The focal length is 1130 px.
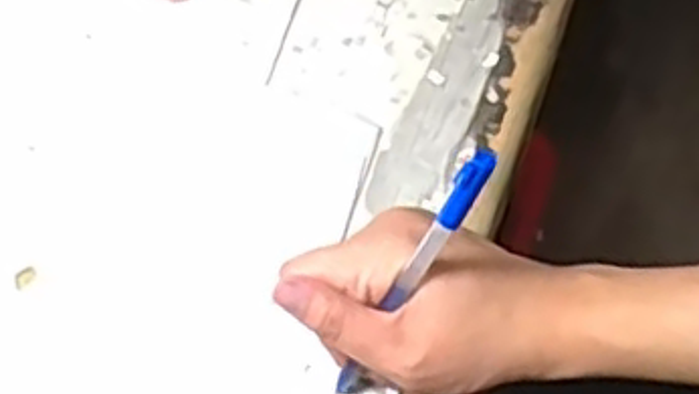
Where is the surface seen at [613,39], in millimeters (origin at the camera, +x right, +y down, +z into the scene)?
(343, -206, 1498)

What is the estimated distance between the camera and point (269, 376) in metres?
0.537

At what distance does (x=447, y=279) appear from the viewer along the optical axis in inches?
18.55

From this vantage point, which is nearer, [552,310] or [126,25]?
[552,310]

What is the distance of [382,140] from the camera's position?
572 millimetres

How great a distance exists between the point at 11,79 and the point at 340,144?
17.7 cm

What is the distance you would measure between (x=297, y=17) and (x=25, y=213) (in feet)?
0.569

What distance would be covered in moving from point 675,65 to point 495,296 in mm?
1121

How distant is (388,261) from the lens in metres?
0.472

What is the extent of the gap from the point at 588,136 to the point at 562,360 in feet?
3.414

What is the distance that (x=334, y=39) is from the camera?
0.594 meters

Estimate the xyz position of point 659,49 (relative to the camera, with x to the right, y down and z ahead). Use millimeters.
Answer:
(405, -193, 1508)

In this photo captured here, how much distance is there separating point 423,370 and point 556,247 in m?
1.033

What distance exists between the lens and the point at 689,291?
460mm

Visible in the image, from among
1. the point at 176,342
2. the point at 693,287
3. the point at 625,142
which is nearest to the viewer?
the point at 693,287

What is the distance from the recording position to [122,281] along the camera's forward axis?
0.548 meters

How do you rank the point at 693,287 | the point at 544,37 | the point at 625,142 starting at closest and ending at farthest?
the point at 693,287 < the point at 544,37 < the point at 625,142

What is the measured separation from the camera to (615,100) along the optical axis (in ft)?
4.896

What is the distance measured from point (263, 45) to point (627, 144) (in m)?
0.986

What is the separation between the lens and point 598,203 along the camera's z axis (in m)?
1.487

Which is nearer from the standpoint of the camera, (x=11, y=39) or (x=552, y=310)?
(x=552, y=310)

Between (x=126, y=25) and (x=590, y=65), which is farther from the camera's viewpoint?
(x=590, y=65)

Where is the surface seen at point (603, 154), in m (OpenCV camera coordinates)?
(0.327, -0.055, 1.486)
